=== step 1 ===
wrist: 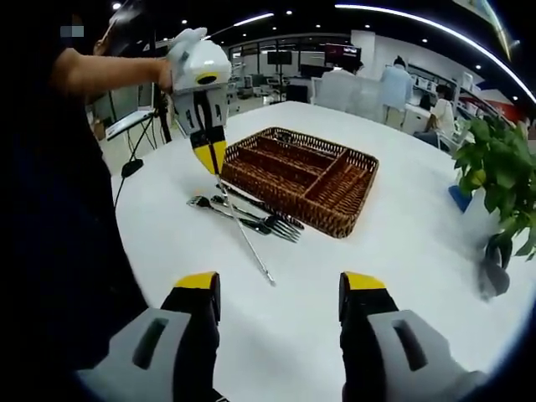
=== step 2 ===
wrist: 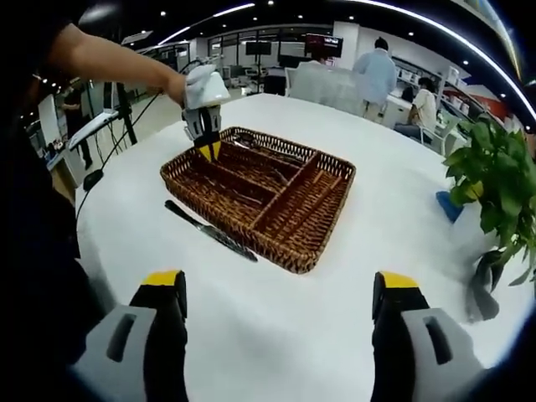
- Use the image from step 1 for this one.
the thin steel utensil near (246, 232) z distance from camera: 12.0 in
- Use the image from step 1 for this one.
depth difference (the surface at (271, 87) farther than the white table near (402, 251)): 173.2 in
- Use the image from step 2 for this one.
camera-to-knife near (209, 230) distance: 10.8 in
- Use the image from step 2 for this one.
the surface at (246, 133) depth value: 17.7 in
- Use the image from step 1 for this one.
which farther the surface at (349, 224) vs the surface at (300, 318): The surface at (349, 224)
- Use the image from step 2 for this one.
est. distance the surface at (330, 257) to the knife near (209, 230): 7.9 in
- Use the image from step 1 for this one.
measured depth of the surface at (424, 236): 10.8 in
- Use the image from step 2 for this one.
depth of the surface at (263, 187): 11.5 in
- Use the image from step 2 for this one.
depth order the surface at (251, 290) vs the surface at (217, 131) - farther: The surface at (217, 131)
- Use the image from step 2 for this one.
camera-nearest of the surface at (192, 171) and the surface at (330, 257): The surface at (330, 257)
